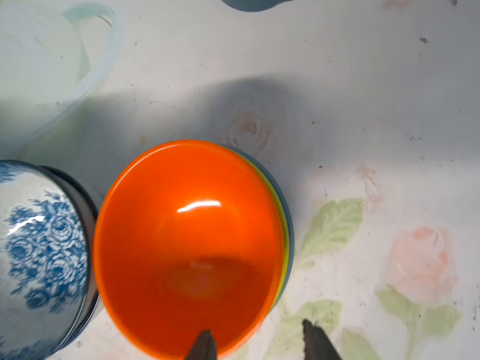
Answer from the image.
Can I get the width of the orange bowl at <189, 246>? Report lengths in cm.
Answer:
About 10.8 centimetres.
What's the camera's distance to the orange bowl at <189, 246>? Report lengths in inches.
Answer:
About 7.7 inches from the camera.
